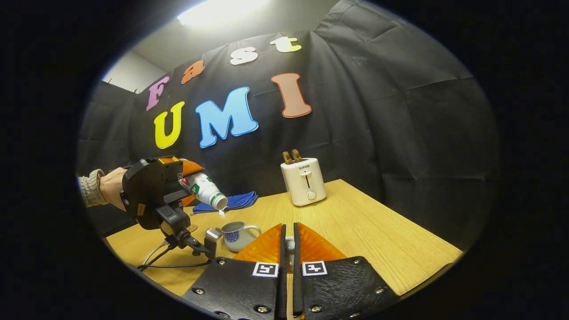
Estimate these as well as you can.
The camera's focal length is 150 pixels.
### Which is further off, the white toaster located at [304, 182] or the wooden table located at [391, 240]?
The white toaster is the more distant one.

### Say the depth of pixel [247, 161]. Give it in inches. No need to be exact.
Approximately 27 inches.

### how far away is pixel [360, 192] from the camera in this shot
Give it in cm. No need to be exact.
Roughly 42 centimeters from the viewpoint.

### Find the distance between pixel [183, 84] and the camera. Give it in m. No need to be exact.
0.66 meters or so.

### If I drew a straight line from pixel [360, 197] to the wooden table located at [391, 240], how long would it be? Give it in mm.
Approximately 235 millimeters.

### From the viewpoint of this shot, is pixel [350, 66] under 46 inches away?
Yes.

